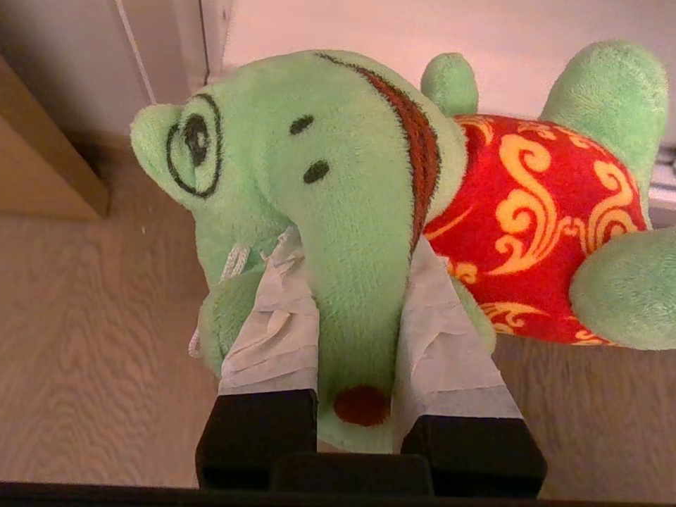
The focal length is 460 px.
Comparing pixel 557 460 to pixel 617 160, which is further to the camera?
pixel 557 460

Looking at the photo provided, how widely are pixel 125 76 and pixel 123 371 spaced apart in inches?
14.42

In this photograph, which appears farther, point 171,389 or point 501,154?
point 171,389

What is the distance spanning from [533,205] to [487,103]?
0.638m

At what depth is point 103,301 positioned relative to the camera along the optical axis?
0.594 metres

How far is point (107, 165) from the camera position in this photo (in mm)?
630

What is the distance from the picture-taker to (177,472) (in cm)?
57.3

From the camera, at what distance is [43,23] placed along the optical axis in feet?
1.285

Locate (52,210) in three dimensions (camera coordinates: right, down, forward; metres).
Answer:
(-0.369, -0.056, 0.563)

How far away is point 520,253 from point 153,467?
0.590 metres

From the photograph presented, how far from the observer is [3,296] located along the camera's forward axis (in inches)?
22.45

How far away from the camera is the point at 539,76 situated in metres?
0.735

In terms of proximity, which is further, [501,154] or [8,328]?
[8,328]

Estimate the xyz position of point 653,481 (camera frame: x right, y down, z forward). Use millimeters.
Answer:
(469, 340, 709)

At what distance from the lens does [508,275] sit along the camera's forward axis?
0.445 ft

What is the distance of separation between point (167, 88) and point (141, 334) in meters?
0.317

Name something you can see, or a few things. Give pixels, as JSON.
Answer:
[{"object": "green plush toy", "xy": [360, 183]}]

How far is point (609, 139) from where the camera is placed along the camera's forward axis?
14.9cm
